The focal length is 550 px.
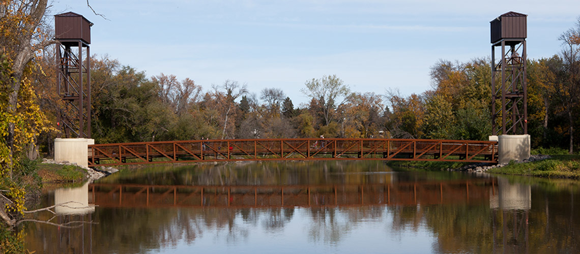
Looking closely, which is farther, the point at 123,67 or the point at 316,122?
the point at 316,122

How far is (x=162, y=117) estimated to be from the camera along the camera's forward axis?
2013 inches

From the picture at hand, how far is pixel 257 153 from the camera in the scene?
3525 centimetres

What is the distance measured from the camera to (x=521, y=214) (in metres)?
16.6

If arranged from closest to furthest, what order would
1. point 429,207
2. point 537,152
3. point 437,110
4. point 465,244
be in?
point 465,244 → point 429,207 → point 537,152 → point 437,110

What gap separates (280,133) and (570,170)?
48.4 metres

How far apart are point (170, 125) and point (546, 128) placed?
33983 millimetres

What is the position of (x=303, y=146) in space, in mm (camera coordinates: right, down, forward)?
(1413, 2053, 57938)

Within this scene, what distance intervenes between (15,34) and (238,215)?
8.23 m

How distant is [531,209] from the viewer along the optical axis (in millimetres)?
17656

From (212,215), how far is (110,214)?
325 cm

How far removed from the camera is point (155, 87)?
2046 inches

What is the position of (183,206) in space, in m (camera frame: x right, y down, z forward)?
(-3.78, 2.84, 19.72)

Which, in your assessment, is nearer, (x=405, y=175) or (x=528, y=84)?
(x=405, y=175)

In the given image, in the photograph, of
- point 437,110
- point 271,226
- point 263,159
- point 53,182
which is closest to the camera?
point 271,226

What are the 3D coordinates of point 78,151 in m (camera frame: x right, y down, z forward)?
(-13.30, 1.55, 34.78)

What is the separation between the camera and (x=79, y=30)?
114ft

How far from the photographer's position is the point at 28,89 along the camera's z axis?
14945mm

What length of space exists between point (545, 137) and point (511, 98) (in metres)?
11.5

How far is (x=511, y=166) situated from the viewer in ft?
114

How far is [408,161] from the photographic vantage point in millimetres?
51000

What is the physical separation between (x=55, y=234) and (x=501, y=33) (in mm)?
30882

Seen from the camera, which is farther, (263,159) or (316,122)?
(316,122)
